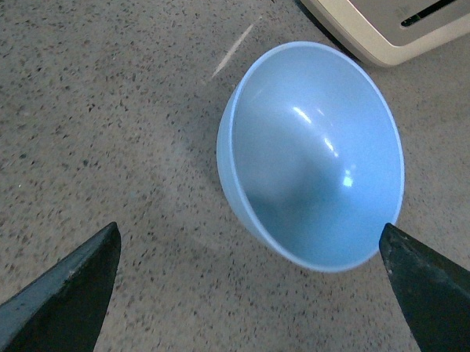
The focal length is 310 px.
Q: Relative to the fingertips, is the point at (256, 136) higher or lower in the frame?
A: higher
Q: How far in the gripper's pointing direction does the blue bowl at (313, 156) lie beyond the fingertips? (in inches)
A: about 5.0 in
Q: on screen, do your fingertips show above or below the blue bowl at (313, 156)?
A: below
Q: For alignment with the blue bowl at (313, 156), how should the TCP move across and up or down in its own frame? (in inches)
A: right 2.4 in, down 1.5 in
